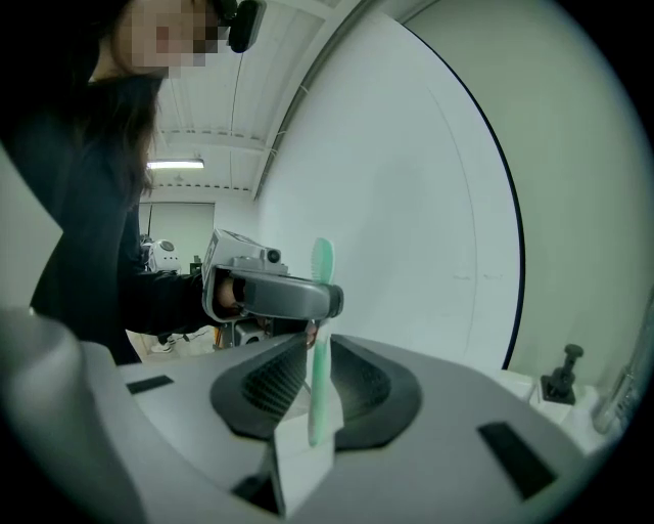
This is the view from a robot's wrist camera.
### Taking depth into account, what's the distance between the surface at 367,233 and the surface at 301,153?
roughly 1.01 m

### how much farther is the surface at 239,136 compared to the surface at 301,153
roughly 0.58 m

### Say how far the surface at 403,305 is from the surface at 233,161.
roughly 3.21 m

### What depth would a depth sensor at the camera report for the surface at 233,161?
roughly 2.25 m

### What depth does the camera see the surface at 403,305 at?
roughly 0.42 m

